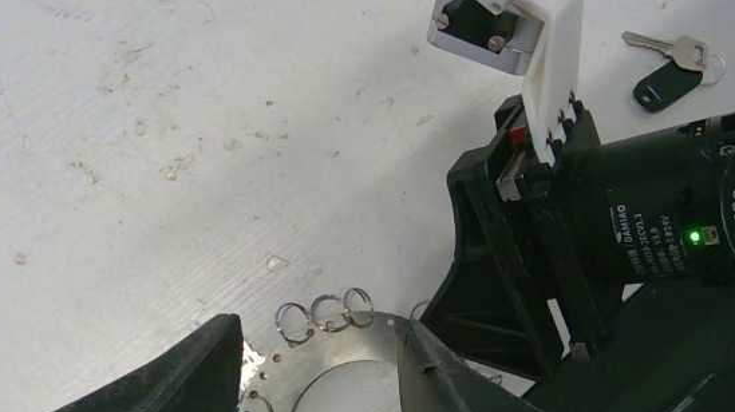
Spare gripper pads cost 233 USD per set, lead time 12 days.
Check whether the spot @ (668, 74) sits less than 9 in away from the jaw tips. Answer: Nope
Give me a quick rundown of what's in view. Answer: A scuffed white surface with a flat, curved metal plate at the bottom and several thin metal rings along its edge. Black gripper fingers come in from the bottom, and black robot hardware with a lit green LED fills the right side. A key with a black tag lies at the top right.
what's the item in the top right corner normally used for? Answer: It's a key, used for opening and closing a lock.
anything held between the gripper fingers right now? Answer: Nothing clearly gripped, fingers look open
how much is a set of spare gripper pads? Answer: 233 USD
